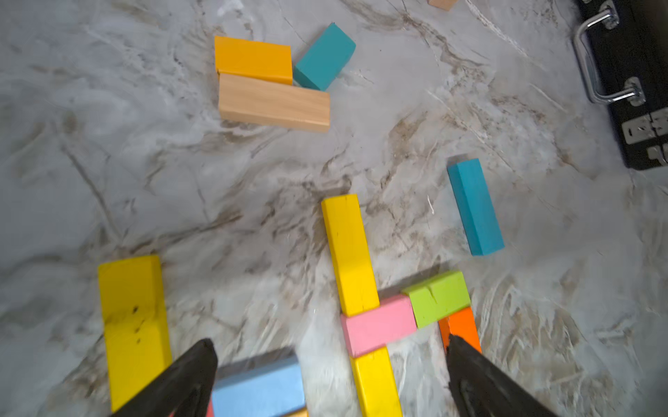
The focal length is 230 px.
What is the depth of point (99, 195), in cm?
16.2
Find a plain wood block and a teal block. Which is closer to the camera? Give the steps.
Plain wood block: pixel (254, 100), depth ≈ 18.6 cm
Teal block: pixel (328, 55), depth ≈ 20.7 cm
Depths: 18.6 < 20.7
Closer to the camera: plain wood block
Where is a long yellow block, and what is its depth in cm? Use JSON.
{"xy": [130, 278], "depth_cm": 15.0}
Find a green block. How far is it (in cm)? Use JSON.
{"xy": [439, 296], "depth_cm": 20.6}
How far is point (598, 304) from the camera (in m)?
0.277
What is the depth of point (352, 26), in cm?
23.5
